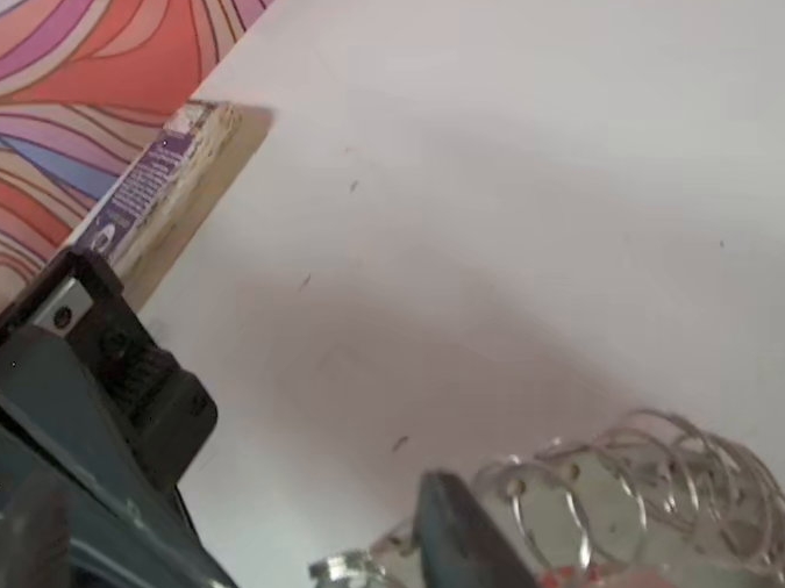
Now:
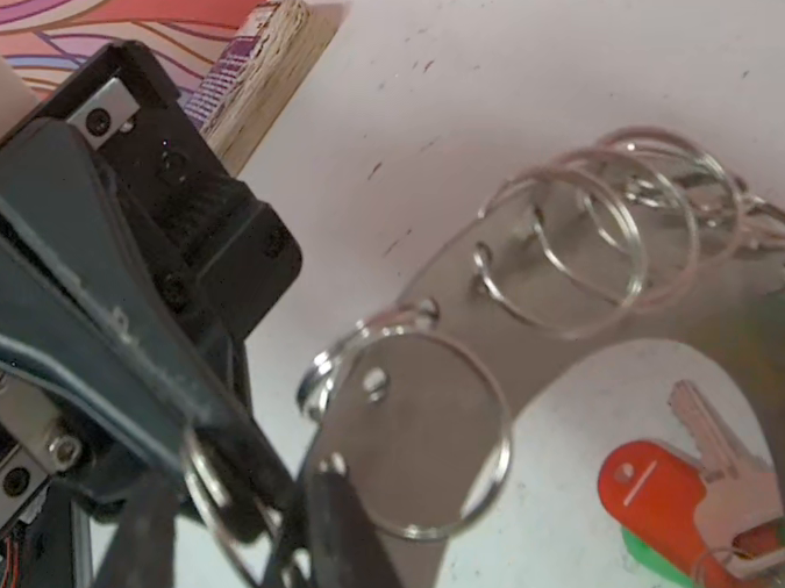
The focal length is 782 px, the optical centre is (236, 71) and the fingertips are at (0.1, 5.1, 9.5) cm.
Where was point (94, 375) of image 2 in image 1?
[120, 555]
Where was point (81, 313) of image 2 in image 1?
[100, 504]
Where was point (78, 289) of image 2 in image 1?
[94, 485]
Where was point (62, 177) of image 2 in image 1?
[64, 387]
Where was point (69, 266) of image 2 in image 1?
[83, 465]
